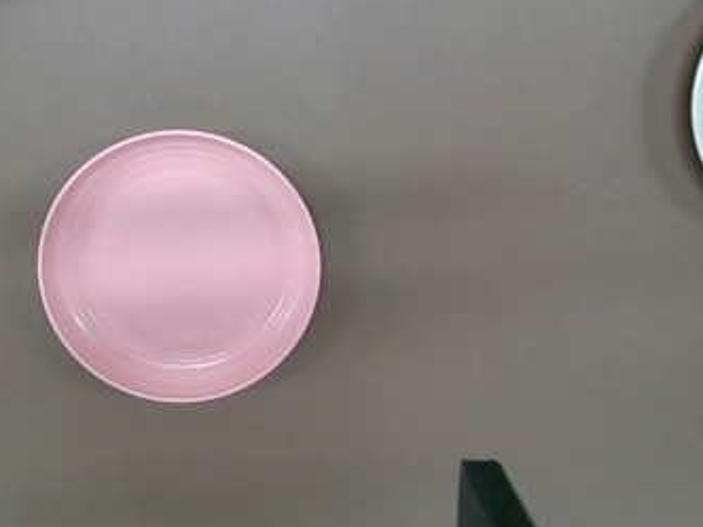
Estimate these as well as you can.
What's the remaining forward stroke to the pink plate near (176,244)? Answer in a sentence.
Moving straight along its axis, the tool tip reaches the level of the pink plate near (176,244) after 42.8 centimetres.
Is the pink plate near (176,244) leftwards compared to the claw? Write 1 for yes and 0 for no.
1
